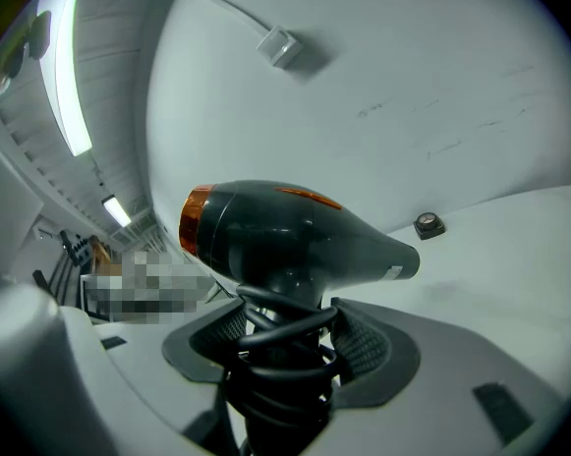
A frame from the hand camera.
I'd like the distance from the camera to the barrel at column 303, row 238. Report lengths in cm.
9.4 cm
Tell me if the surface at column 258, row 242 is nearer to the camera than 20 cm. (Y/N)
Y
Roughly how far is the barrel at column 303, row 238 from the surface at column 389, row 174 in the actual scene in cm?
33.3 cm
Which of these is closer to the viewer: the surface at column 416, row 198 or the surface at column 266, row 178?
The surface at column 416, row 198
In this photo, does the surface at column 389, row 174 lie less than 20 cm from the point the shot was taken from? (Y/N)
N
camera to the surface at column 379, row 149 distance pls
Report lengths in cm.
27.7 cm
I want to know how far the surface at column 329, row 131 is from the camera. Report lengths in cm.
31.2 cm
